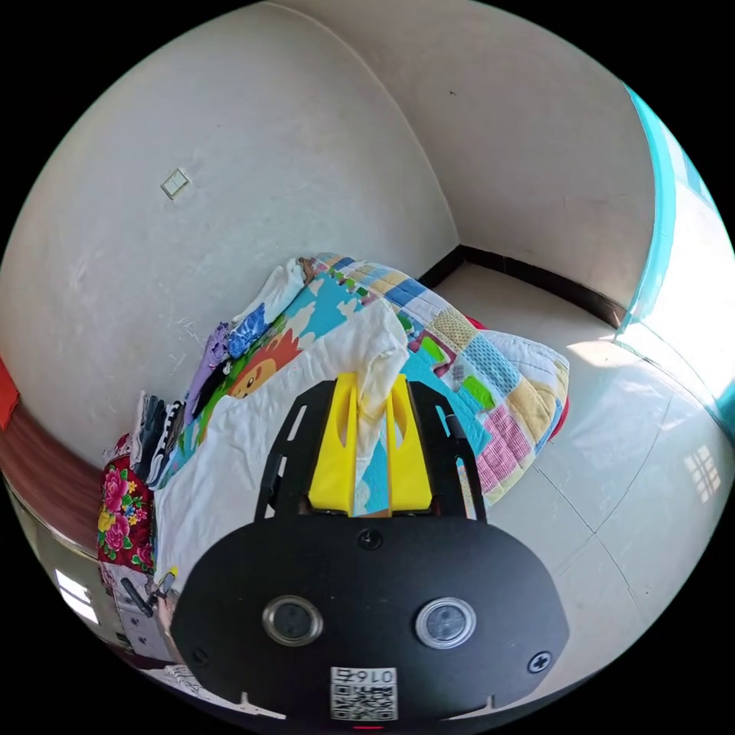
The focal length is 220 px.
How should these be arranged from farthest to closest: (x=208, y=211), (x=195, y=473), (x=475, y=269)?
(x=475, y=269) → (x=208, y=211) → (x=195, y=473)

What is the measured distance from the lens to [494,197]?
0.960 meters

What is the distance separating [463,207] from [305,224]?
3.764 feet

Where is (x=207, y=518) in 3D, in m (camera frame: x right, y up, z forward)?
(-0.455, -0.406, 0.414)

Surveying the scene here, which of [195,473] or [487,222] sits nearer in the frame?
[195,473]

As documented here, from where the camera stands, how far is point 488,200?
1.021m

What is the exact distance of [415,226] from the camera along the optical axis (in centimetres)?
134.9

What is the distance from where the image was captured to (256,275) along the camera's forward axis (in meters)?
1.093

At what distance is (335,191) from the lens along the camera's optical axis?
1.003 meters

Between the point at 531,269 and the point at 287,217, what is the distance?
1.625 metres

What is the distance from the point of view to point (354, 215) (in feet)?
3.754

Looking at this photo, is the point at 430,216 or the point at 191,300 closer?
the point at 191,300

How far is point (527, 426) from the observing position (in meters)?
0.253

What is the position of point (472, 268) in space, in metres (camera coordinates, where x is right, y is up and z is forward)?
(0.903, 0.924, 1.654)

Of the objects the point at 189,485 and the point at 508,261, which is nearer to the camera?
the point at 189,485

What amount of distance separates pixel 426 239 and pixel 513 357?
1538 millimetres

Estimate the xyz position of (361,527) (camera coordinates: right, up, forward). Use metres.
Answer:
(-0.002, -0.040, 0.047)

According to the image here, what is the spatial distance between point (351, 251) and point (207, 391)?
1.183 meters

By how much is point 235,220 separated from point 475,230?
1647mm

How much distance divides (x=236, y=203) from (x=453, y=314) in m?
1.255

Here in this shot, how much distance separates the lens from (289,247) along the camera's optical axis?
3.596ft

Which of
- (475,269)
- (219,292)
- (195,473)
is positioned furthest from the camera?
(475,269)

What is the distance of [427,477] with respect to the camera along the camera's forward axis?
0.065 m
